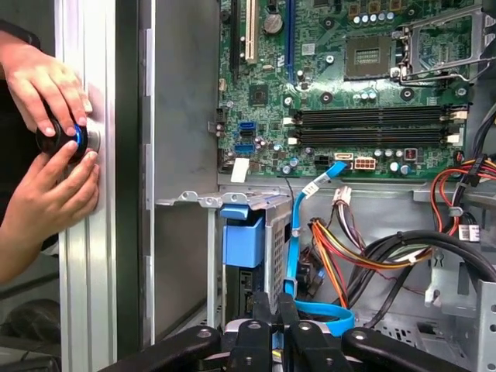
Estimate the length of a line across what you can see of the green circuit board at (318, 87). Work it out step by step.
Physical size ≈ 24.5 cm
Edge pixels: (220, 85), (470, 91)
Size in pixels = √((470 - 220)² + (91 - 85)²) = 250 px
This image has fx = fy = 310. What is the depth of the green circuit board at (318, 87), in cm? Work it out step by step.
Depth = focal length × physical size / size in pixels = 310 × 24.5 / 250 = 30.4 cm
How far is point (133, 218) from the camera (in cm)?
20.7
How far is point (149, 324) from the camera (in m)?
0.215
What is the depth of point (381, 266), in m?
0.251
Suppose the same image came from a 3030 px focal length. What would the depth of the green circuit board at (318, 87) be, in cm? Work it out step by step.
Depth = focal length × physical size / size in pixels = 3030 × 24.5 / 250 = 296.9 cm
